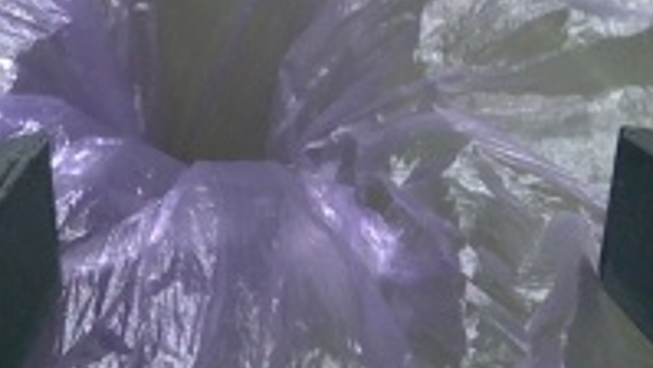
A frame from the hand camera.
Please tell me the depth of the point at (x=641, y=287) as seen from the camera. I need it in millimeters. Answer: 91
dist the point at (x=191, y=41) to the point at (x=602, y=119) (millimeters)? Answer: 119
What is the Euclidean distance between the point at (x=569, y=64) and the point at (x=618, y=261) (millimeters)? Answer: 65
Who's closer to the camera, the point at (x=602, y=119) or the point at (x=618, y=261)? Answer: point at (x=618, y=261)
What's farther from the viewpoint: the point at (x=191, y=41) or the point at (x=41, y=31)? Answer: point at (x=191, y=41)
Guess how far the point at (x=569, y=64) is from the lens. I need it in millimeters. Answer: 148
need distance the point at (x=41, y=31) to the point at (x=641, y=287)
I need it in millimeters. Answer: 129
